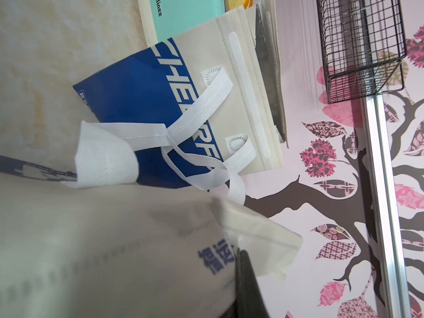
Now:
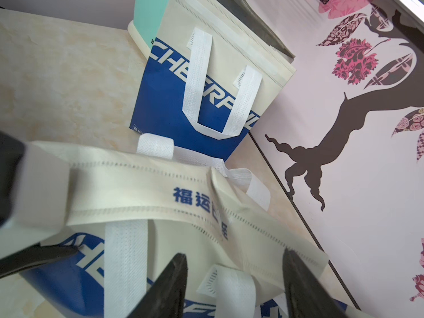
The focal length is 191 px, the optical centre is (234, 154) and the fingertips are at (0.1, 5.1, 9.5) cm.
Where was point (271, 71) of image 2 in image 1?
[265, 153]
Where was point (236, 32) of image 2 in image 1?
[256, 100]
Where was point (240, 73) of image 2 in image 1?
[237, 136]
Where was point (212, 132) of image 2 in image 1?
[179, 172]
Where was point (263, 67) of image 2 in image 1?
[260, 147]
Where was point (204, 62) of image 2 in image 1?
[211, 108]
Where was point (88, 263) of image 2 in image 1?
out of view
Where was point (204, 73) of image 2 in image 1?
[205, 118]
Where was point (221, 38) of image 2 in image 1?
[239, 94]
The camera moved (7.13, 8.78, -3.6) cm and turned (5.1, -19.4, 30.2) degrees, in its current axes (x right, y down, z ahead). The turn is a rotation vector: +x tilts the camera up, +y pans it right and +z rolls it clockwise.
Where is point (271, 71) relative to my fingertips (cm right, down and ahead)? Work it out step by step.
Same point in image 1: (265, 153)
Lens distortion: small, but non-square pixels can throw off triangulation
Depth: about 27.5 cm
Right of the camera: about 5.3 cm
Down from the camera: about -11.1 cm
From the fingertips = (right, down, depth) - fingertips = (5.3, -11.1, 27.5) - (0.1, 5.1, 9.5) = (5.2, -16.2, 18.0) cm
Between the fingers? no
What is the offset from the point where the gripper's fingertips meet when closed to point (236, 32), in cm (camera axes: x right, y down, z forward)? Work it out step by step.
Same point in image 1: (256, 100)
Lens distortion: small, but non-square pixels can throw off triangulation
Depth: about 26.1 cm
Right of the camera: about 0.3 cm
Down from the camera: about -15.4 cm
From the fingertips = (right, down, depth) - fingertips = (0.3, -15.4, 26.1) - (0.1, 5.1, 9.5) = (0.2, -20.5, 16.6) cm
Between the fingers? no
